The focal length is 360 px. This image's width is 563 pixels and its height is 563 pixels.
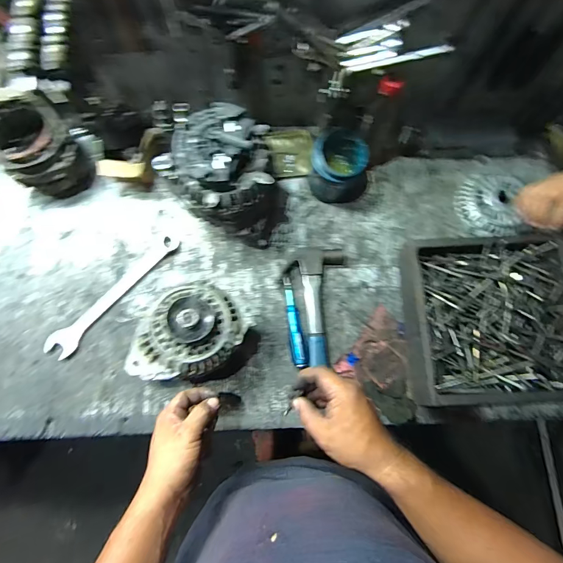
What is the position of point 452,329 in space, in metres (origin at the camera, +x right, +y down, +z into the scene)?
(0.267, 0.077, 0.552)

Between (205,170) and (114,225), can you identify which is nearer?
(205,170)

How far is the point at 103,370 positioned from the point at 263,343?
0.904ft

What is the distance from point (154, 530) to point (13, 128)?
67.9cm

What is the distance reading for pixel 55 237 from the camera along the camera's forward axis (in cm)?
68.8

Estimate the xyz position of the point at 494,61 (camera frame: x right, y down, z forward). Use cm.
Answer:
(34.5, -35.5, 59.9)

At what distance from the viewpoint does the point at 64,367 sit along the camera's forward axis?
0.611 meters

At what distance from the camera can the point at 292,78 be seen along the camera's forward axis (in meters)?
0.637

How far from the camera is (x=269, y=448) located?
50.59 inches

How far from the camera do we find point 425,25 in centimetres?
54.8

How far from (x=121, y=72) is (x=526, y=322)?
2.531ft

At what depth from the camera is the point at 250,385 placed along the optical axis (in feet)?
1.981

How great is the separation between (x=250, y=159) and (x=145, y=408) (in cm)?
43.5

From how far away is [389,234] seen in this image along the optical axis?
69.3 centimetres

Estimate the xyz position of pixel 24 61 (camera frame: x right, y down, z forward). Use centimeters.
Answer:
(-31.9, -27.2, 47.2)

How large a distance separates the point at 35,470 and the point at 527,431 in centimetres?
191.1

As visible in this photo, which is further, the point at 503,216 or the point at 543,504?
the point at 543,504

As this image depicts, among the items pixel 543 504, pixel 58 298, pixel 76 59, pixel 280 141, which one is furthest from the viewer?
pixel 543 504

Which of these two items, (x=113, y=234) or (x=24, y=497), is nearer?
(x=113, y=234)

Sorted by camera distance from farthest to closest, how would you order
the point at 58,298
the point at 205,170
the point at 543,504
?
the point at 543,504, the point at 58,298, the point at 205,170

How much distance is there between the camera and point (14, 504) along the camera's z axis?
51.93 inches

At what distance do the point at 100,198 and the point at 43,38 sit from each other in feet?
0.951

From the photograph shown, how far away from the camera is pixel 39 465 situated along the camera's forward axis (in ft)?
4.526
